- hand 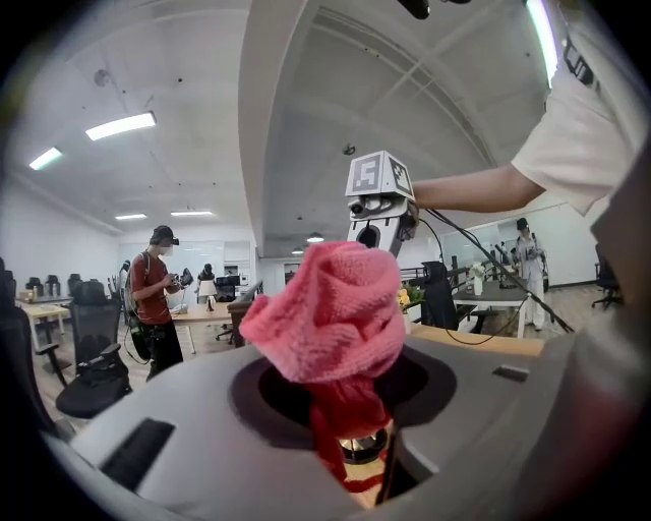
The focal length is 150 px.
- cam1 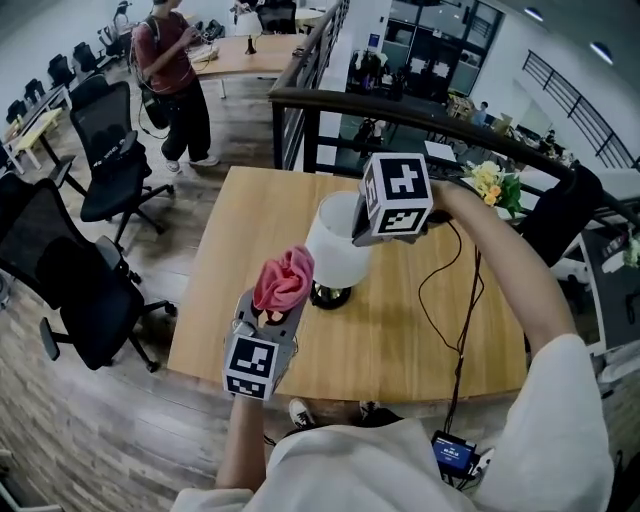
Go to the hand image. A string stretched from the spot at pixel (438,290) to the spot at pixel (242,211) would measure 531 centimeters.
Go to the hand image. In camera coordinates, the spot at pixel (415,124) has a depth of 200 centimeters.
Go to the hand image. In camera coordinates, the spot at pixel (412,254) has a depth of 616 centimeters.
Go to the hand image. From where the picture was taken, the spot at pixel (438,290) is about 106 centimeters away.
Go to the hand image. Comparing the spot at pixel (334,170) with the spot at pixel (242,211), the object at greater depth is the spot at pixel (242,211).
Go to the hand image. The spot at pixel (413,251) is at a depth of 613 centimeters.
